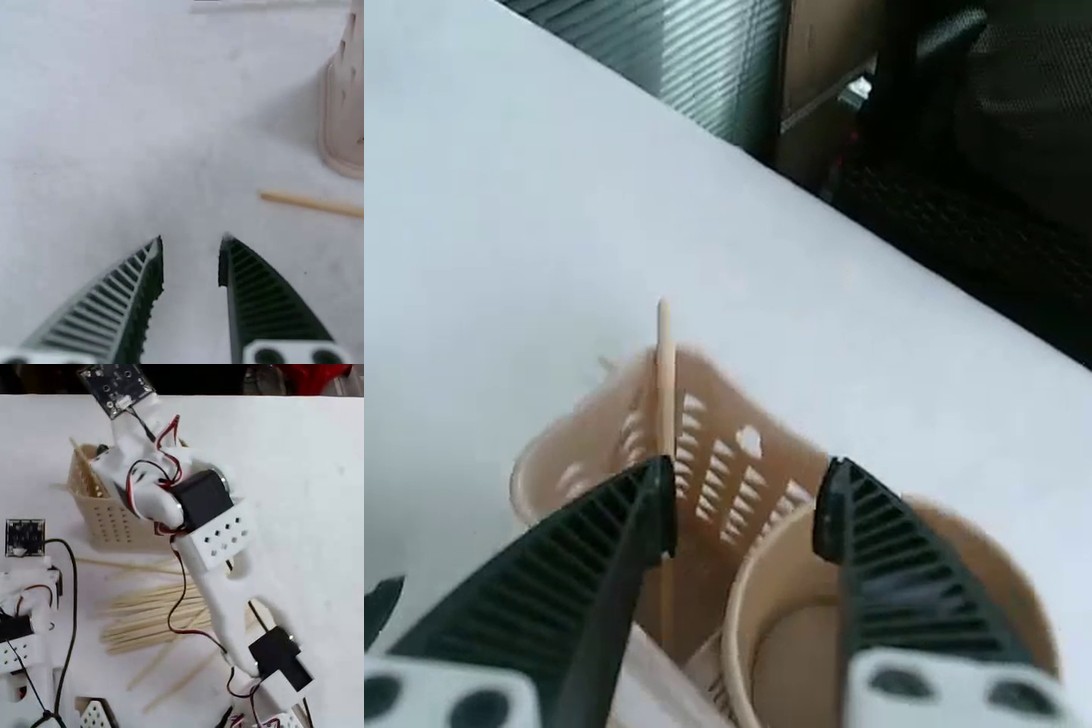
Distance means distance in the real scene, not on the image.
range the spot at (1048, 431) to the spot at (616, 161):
31.4 centimetres
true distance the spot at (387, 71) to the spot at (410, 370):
24.5 centimetres
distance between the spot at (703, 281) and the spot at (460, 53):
26.0 centimetres
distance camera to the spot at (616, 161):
45.9 centimetres
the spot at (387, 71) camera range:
47.5 centimetres
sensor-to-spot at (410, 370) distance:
37.1 centimetres
